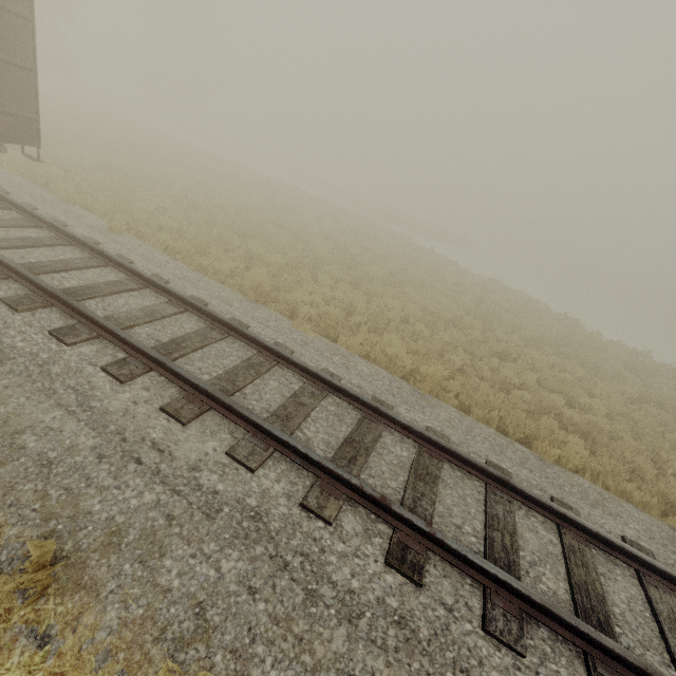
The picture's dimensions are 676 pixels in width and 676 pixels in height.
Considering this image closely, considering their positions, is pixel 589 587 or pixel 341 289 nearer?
pixel 589 587

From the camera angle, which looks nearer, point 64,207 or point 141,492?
point 141,492

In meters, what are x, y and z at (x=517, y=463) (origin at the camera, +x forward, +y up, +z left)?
(5.74, -2.12, -3.04)

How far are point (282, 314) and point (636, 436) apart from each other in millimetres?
9962

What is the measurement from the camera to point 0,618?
246cm

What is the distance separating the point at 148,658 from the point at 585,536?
5.04 meters

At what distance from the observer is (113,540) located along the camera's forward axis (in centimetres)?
285

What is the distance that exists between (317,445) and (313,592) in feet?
5.27

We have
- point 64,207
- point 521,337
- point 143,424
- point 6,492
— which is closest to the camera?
point 6,492

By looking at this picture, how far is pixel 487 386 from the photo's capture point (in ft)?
26.6

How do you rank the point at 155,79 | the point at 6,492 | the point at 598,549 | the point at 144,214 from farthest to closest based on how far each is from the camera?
the point at 155,79
the point at 144,214
the point at 598,549
the point at 6,492

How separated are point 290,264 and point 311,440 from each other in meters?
8.17

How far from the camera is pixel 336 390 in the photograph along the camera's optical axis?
5344mm

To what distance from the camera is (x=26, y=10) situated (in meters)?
6.75

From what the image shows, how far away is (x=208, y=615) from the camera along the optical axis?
8.65 feet

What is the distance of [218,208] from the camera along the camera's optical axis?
14.1 meters

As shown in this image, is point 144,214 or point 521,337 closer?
point 144,214

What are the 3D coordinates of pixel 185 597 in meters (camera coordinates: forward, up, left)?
(2.69, -2.06, 1.21)

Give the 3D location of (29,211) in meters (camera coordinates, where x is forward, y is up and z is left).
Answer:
(6.96, 2.60, 6.37)

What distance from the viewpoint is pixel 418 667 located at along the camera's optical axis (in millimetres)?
2777

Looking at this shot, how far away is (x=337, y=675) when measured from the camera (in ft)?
8.46
